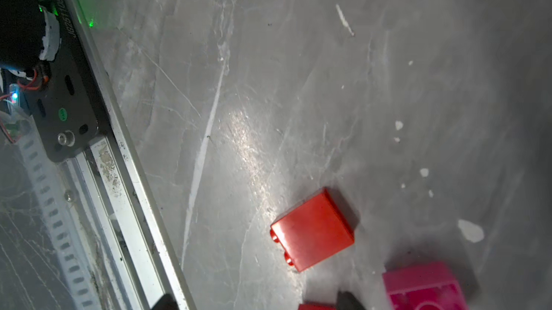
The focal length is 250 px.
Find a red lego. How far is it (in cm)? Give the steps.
Pixel: (313, 233)
Endpoints: (284, 249), (341, 213)
Apparent size = √((341 - 284)² + (249 - 213)²) = 67 px
Real size ≈ 3.9 cm
Depth = focal length × real size / apparent size = 250 × 3.9 / 67 = 14.6 cm
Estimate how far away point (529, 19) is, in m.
0.115
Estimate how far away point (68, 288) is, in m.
0.240
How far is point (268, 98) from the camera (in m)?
0.160
